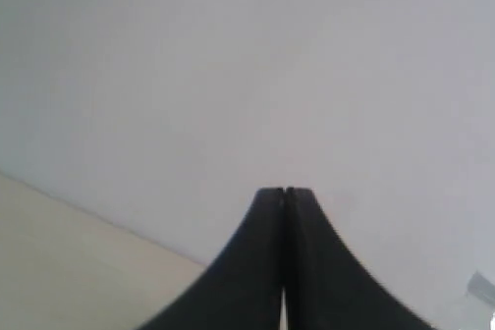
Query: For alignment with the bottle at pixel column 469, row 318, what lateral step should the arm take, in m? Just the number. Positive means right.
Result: 0.182
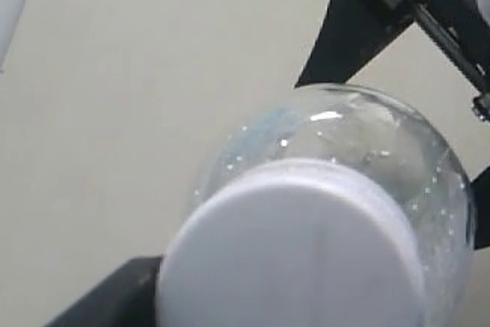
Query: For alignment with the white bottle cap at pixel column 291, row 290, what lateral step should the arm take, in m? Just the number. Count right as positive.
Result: -0.010
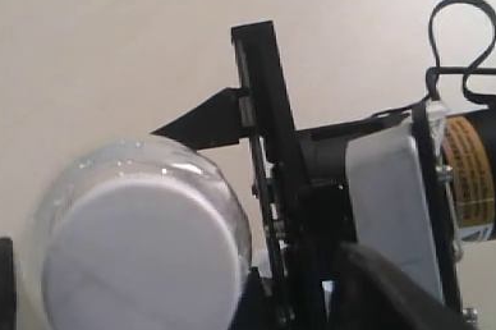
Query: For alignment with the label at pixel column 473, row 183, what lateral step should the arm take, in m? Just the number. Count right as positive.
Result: 0.116
